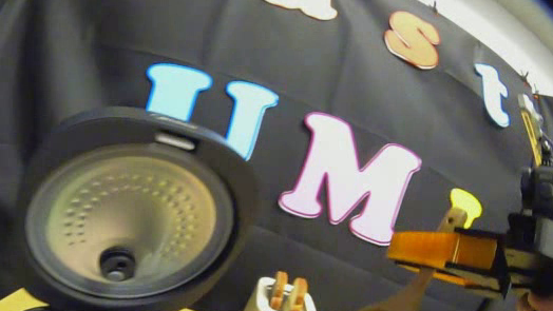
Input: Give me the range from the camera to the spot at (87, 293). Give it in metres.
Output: 0.286
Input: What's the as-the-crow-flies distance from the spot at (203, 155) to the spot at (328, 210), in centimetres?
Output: 64.1
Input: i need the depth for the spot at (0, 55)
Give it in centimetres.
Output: 70.8
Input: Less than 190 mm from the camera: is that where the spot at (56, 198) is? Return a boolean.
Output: false
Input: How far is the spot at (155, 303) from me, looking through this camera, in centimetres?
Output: 32.0
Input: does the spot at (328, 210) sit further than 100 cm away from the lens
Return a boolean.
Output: false
